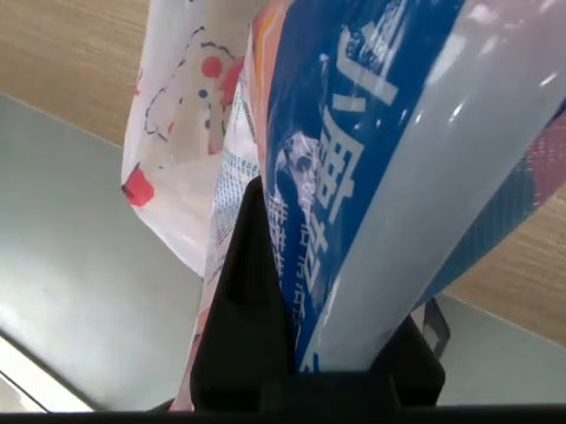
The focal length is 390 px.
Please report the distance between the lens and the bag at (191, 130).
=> 10.1 inches
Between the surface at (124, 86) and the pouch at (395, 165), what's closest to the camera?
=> The pouch at (395, 165)
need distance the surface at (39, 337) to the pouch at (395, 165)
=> 73.5 inches
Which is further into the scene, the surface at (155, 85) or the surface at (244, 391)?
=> The surface at (155, 85)
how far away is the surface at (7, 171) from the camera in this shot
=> 55.8 inches
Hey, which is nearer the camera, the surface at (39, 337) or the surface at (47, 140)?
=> The surface at (47, 140)
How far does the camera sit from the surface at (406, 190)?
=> 2.0 inches
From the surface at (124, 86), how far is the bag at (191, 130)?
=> 4.8 inches
